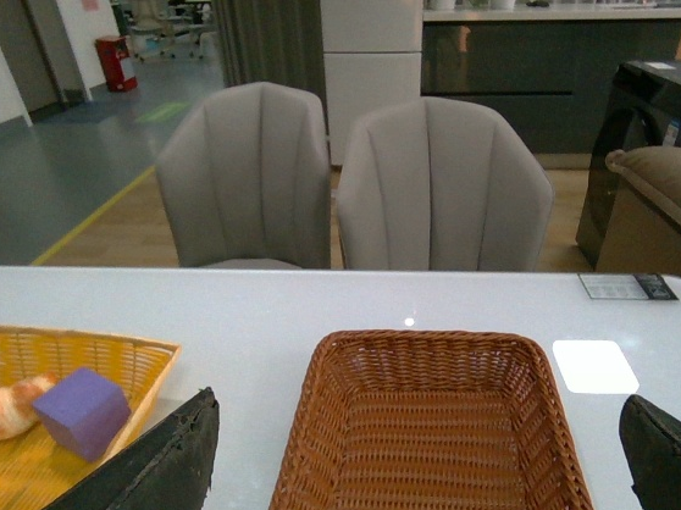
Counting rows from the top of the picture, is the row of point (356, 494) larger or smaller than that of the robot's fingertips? larger
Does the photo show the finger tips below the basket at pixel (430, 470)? nope
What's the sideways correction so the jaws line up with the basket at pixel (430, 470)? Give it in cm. right by 4.0 cm
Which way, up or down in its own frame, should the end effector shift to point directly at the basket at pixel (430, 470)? down
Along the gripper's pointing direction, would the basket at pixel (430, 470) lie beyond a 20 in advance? nope
